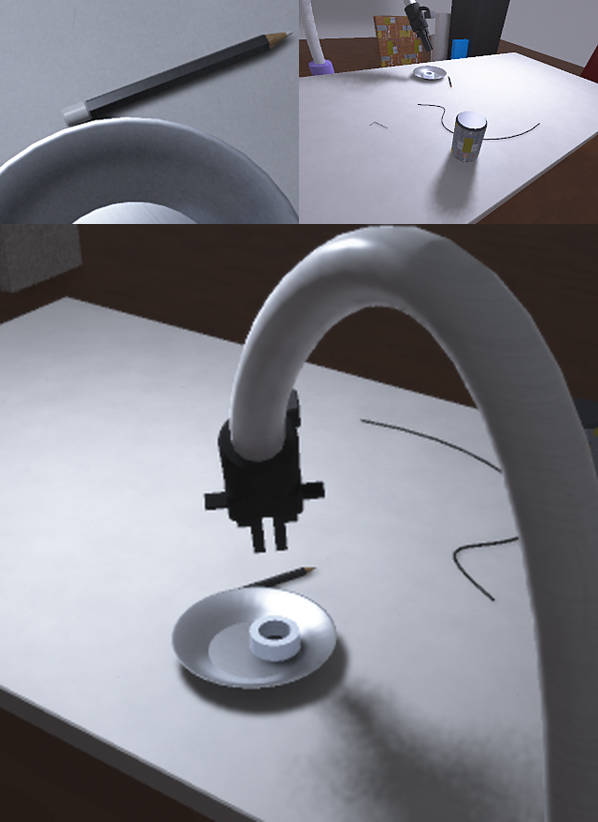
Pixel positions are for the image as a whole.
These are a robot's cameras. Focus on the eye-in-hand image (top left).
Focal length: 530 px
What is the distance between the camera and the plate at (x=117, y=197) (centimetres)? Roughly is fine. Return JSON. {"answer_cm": 25}
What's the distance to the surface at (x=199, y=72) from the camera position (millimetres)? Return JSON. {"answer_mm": 262}
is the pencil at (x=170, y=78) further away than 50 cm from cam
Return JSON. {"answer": false}
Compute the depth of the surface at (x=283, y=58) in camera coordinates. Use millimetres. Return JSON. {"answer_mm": 271}
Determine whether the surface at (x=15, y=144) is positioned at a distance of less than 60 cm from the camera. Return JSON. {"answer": true}
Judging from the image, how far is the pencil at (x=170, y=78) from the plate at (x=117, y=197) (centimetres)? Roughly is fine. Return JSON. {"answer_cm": 6}
